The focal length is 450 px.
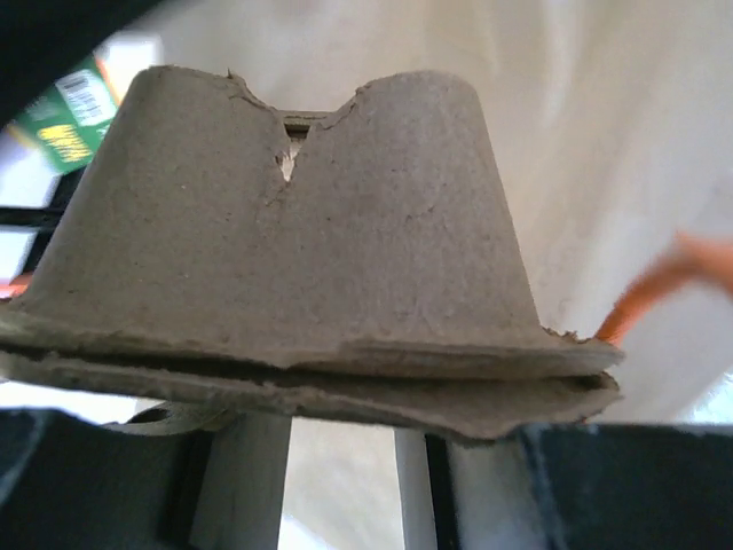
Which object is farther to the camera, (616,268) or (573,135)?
(616,268)

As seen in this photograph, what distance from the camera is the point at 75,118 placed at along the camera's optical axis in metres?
0.324

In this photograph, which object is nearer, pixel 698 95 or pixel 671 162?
pixel 698 95

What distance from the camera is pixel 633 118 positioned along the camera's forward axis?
1.025 feet

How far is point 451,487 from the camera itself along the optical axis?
0.101 ft

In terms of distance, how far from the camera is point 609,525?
0.029m

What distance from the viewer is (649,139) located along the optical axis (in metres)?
0.313

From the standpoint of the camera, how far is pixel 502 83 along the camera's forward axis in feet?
1.198

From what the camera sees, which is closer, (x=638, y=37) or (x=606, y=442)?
(x=606, y=442)

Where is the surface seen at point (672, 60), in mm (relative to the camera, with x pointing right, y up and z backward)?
(192, 136, -277)

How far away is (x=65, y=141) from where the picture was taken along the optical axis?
329 millimetres

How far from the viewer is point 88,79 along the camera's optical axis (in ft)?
1.041

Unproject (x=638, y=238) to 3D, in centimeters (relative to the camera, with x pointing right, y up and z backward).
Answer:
(22.4, 3.2, -36.4)

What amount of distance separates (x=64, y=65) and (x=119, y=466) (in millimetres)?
62

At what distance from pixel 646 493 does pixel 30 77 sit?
88 millimetres

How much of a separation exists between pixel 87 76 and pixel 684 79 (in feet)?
1.315

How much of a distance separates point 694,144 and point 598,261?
0.132 meters
